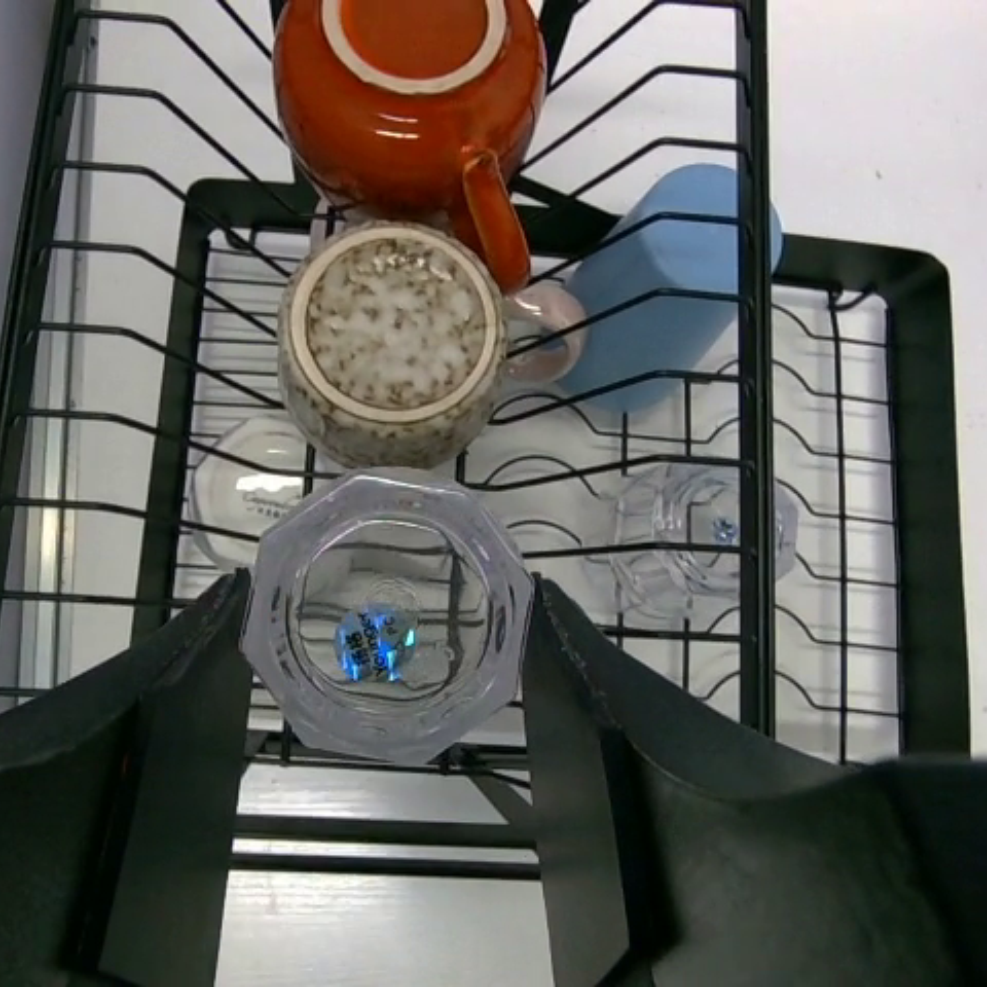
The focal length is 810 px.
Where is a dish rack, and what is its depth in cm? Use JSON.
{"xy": [842, 379], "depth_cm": 47.6}
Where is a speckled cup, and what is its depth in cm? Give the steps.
Pixel: (389, 323)
Edges: (278, 345), (504, 345)
Apparent size = 504 - 278 = 226 px
Physical size ~ 6.3 cm
Depth = focal length * physical size / apparent size = 810 * 6.3 / 226 = 22.6 cm
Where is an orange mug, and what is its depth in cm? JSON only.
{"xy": [408, 97], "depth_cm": 21.7}
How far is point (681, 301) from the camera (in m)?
0.331
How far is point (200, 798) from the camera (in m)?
0.101
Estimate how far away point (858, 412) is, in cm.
47.4
